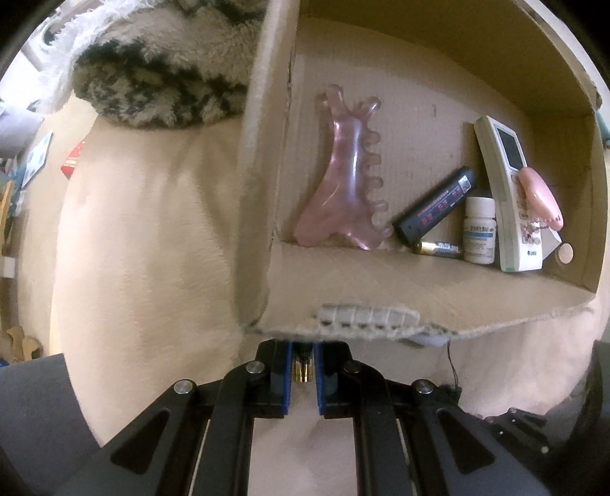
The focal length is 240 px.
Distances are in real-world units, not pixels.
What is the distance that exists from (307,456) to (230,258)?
0.444 ft

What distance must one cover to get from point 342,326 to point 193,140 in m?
0.148

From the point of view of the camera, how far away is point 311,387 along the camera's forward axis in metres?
0.119

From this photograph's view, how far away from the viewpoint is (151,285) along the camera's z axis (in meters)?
0.116

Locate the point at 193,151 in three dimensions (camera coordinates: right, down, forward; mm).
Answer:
(-70, -69, 128)

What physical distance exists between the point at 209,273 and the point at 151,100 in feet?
0.430

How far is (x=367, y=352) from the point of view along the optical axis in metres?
0.126

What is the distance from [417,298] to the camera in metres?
0.061

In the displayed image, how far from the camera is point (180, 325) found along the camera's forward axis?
0.116 meters

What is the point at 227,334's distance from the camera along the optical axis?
119mm

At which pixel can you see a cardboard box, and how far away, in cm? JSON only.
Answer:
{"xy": [381, 293], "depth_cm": 6.2}

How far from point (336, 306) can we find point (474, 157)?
179 millimetres

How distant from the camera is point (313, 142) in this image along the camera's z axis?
0.124 m

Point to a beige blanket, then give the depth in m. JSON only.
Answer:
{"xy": [152, 248], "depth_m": 0.119}

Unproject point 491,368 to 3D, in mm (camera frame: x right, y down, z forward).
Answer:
(162, 94, 136)

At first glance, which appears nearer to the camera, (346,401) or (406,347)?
(346,401)

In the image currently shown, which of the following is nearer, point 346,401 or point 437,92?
point 346,401

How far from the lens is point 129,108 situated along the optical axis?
10.9 cm
